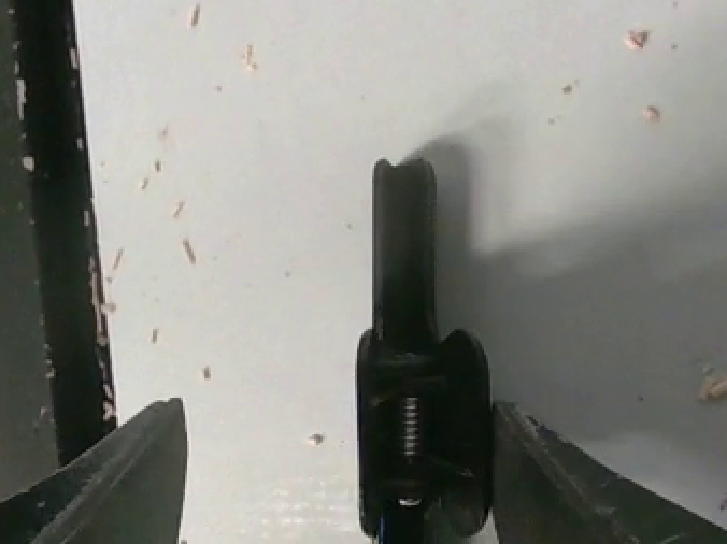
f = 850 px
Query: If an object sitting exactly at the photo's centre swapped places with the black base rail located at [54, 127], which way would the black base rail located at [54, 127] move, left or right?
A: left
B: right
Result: B: right
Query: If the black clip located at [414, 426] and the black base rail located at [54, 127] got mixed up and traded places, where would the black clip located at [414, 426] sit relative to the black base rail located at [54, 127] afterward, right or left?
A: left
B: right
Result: A: left
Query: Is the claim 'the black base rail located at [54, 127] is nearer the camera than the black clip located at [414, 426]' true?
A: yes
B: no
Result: B: no
